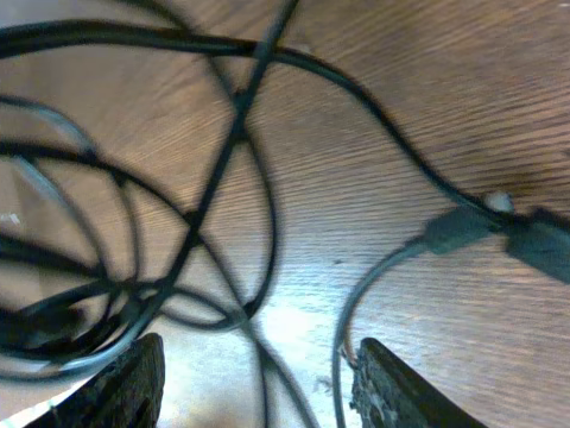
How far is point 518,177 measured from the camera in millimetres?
122

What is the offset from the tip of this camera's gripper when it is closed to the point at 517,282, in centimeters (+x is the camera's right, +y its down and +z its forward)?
(8.0, -1.2, 3.3)

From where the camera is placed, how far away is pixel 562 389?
0.412ft

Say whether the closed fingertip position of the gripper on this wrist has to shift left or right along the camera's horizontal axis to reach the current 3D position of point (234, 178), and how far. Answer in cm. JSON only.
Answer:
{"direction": "left", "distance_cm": 2.5}

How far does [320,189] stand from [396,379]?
0.12m

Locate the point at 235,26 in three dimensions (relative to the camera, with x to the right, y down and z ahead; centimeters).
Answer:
(-2.6, -9.8, 19.9)

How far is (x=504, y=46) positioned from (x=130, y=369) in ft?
0.43

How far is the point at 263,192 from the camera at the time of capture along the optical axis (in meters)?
0.21

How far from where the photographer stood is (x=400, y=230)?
155 millimetres

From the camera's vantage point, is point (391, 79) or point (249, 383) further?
point (249, 383)

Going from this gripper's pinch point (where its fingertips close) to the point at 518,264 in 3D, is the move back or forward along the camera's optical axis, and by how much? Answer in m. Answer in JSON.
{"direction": "forward", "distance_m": 0.032}

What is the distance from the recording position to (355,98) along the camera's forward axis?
0.16m

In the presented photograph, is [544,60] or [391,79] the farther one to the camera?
[391,79]

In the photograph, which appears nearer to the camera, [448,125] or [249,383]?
[448,125]

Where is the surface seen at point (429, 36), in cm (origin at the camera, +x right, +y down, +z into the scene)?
(4.8, -6.0, 13.2)

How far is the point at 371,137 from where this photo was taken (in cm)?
15.6

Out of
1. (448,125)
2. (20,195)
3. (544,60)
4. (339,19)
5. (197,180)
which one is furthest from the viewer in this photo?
(20,195)

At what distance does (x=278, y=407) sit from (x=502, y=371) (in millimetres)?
148

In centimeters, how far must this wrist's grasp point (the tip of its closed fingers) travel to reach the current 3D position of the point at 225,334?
18.8

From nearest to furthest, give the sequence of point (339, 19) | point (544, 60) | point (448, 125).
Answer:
point (544, 60), point (448, 125), point (339, 19)

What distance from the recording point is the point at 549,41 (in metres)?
0.11

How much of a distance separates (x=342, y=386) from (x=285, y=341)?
0.04 meters

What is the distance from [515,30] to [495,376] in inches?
4.48

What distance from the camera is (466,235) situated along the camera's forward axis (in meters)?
0.13

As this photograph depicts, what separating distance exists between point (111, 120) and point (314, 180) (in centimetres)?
24.7

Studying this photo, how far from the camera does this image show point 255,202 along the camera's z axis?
216 millimetres

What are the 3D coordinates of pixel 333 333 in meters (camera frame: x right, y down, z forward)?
(0.024, 0.059, 0.194)
